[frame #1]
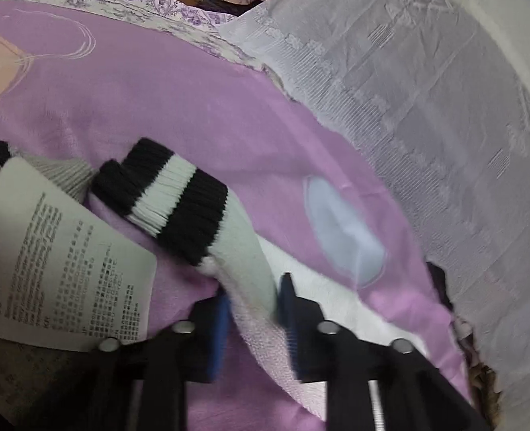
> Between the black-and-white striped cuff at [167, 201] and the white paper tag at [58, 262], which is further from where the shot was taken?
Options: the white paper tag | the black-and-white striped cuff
the black-and-white striped cuff
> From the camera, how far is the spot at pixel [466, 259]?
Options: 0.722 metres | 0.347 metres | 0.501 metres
0.501 metres
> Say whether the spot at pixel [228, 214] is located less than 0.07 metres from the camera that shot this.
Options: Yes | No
No
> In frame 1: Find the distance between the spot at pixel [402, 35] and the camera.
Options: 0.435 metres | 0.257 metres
0.435 metres
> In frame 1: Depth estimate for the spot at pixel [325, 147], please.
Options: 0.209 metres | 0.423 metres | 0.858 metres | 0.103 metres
0.423 metres
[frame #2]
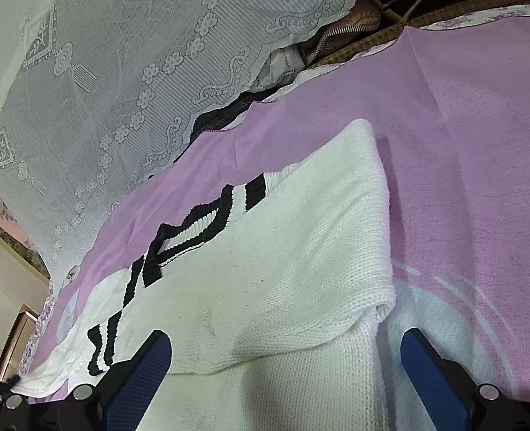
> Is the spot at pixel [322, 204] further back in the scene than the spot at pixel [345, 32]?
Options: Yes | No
No
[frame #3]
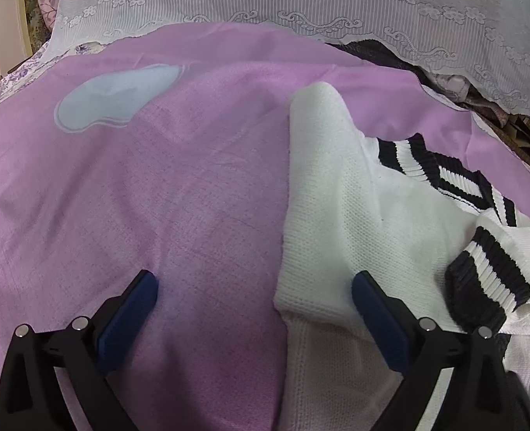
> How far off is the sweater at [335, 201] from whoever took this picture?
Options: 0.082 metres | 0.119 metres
0.119 metres
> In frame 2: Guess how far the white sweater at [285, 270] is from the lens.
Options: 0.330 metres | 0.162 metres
0.162 metres
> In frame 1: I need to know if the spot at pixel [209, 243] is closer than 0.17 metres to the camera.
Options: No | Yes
Yes
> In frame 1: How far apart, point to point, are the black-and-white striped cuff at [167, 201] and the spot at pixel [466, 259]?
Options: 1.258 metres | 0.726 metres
0.726 metres
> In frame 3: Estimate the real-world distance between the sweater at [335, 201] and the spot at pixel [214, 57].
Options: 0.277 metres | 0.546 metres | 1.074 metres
0.277 metres
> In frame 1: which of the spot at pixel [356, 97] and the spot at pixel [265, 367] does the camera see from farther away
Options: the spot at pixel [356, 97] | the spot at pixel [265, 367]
the spot at pixel [356, 97]
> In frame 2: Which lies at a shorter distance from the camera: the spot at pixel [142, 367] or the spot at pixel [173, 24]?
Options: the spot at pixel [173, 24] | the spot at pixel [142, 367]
the spot at pixel [142, 367]
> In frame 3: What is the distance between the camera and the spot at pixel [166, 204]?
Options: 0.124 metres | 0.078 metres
0.124 metres
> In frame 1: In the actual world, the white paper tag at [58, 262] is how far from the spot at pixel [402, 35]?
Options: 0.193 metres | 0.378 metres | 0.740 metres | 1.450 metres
0.740 metres
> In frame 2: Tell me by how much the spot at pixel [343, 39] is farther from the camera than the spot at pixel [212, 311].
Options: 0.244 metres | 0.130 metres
0.244 metres
